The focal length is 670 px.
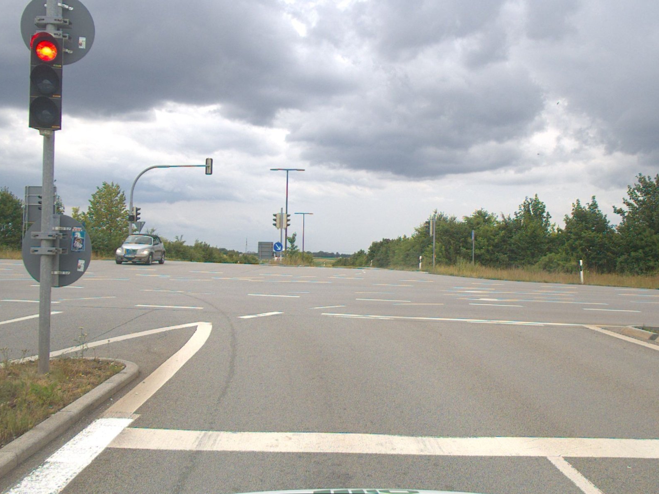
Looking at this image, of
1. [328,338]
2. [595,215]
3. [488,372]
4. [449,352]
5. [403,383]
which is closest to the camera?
[403,383]

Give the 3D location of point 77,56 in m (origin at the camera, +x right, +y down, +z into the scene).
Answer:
(-2.74, -1.97, 7.23)

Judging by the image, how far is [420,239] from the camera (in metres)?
55.0

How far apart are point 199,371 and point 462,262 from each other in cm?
3266

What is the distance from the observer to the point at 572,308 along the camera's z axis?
17089 mm

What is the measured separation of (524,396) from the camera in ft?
22.6

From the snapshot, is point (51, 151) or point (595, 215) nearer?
point (51, 151)

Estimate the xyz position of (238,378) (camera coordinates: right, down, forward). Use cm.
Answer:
(-102, 141, 746)

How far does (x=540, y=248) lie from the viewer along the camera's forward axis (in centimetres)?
4561

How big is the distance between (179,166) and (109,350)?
3628 cm

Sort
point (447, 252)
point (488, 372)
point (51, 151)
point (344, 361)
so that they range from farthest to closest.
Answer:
point (447, 252), point (344, 361), point (488, 372), point (51, 151)

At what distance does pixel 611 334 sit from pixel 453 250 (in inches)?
1422

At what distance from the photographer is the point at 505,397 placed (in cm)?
678

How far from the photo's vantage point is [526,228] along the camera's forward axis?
46898 mm

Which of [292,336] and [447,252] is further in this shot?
[447,252]

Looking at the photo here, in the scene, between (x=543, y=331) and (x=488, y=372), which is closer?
(x=488, y=372)

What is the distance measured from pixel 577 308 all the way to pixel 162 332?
1116cm

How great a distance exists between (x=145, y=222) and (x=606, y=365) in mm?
42636

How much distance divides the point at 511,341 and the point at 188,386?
19.6ft

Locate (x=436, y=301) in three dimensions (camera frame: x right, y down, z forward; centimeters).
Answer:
(287, 140, 1788)

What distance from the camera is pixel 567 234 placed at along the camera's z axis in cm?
4560

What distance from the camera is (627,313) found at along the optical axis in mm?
16492

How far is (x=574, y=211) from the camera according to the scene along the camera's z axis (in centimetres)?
4578
